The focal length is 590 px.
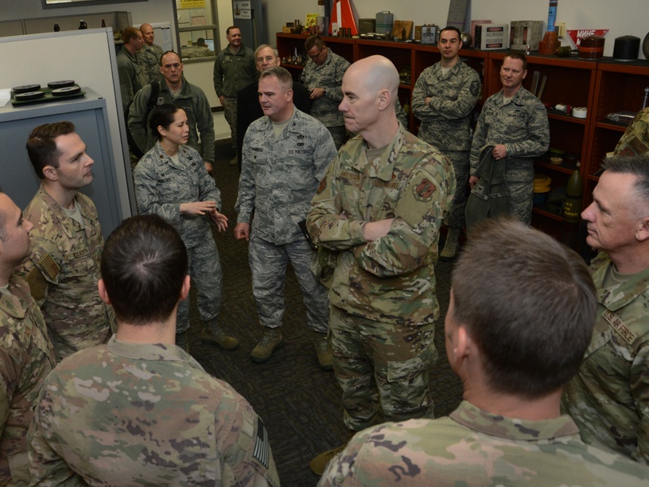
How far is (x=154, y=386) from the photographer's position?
1.22 meters

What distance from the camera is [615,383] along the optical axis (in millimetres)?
1572

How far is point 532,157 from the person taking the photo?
173 inches

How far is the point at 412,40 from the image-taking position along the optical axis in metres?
5.59

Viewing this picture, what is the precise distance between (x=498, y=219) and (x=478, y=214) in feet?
11.1

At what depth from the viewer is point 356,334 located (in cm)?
238

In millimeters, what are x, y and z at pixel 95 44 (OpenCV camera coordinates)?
(-1222, -1061, 3100)

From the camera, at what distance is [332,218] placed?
2309mm

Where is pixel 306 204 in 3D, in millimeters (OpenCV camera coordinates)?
(-103, -220, 3364)

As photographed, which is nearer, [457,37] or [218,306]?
[218,306]

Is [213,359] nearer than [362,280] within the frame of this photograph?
No

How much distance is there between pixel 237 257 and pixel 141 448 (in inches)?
150

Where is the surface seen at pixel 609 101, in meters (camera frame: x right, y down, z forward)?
(1.96, -0.98, 4.16)

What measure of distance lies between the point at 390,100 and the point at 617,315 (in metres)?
1.13

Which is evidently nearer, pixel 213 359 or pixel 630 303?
pixel 630 303

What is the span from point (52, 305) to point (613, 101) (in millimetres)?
3806

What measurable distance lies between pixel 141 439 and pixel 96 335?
1.48 meters

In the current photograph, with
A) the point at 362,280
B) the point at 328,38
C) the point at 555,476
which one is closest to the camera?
the point at 555,476

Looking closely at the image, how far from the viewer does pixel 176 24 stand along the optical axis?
28.5 feet

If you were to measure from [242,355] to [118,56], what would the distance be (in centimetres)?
458

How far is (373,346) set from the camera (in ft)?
7.62

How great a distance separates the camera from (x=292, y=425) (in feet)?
9.87

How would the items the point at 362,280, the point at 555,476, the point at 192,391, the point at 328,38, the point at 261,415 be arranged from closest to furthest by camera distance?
the point at 555,476 → the point at 192,391 → the point at 362,280 → the point at 261,415 → the point at 328,38
